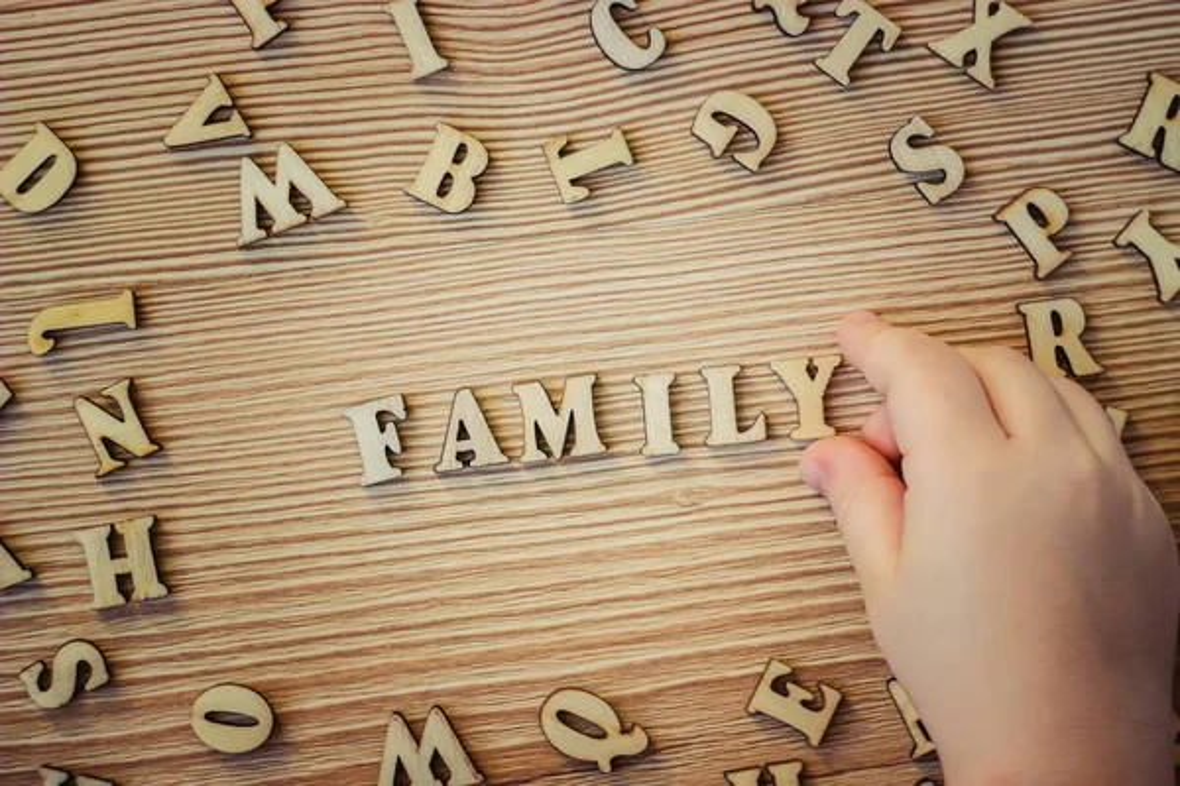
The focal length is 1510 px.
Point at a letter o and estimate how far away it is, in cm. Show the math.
Pixel: (233, 729)
Endpoints: (193, 712), (274, 726)
Apparent size = sqrt((274 - 193)^2 + (726 - 712)^2) = 82 px
Physical size: about 1.8 cm
Depth = focal length * physical size / apparent size = 1510 * 1.8 / 82 = 33.1 cm
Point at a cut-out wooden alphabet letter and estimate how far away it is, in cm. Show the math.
Pixel: (596, 718)
Endpoints: (541, 706), (640, 753)
Apparent size = sqrt((640 - 541)^2 + (753 - 706)^2) = 110 px
Physical size: about 2.4 cm
Depth = focal length * physical size / apparent size = 1510 * 2.4 / 110 = 32.9 cm
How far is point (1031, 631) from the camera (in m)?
0.288
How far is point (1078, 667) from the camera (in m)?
0.289
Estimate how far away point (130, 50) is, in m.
0.332
